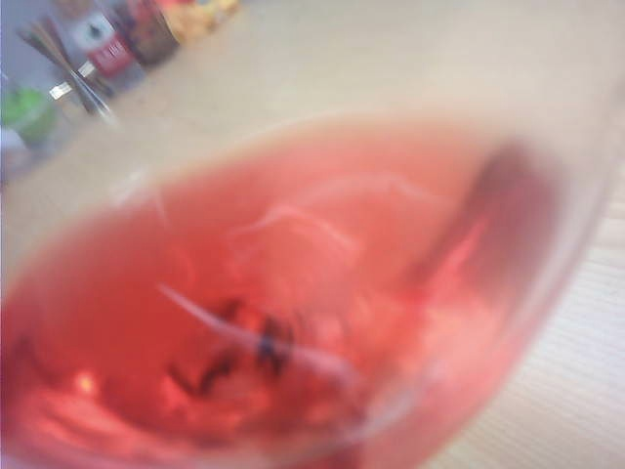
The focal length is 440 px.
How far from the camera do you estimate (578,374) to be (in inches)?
6.58

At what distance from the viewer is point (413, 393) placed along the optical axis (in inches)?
7.59

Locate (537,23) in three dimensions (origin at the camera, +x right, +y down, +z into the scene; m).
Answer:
(0.180, -0.172, 0.366)

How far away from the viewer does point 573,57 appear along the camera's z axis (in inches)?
12.54

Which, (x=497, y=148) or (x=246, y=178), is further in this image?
(x=246, y=178)

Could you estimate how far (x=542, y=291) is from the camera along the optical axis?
0.210m

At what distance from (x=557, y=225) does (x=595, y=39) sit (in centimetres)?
17.8

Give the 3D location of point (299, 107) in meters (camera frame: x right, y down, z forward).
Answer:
(-0.019, -0.126, 0.447)

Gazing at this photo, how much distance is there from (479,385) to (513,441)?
29mm

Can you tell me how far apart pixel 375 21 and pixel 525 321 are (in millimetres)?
440

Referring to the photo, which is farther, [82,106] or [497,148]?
[82,106]

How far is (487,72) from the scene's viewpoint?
1.136ft

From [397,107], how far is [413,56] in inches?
3.49

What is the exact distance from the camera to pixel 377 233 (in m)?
0.272

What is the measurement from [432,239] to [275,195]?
0.142 m

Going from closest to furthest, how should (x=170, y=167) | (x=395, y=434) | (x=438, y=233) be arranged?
(x=395, y=434) → (x=438, y=233) → (x=170, y=167)

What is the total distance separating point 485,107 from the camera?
31.6 centimetres

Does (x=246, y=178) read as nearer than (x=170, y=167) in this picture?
Yes

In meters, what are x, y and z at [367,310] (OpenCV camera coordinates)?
(0.026, 0.041, 0.233)

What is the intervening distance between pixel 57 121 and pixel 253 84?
0.385 metres

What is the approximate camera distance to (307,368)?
0.220 m

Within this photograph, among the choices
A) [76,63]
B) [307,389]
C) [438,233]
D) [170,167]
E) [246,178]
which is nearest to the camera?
[307,389]

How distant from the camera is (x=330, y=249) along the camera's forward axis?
0.279 m
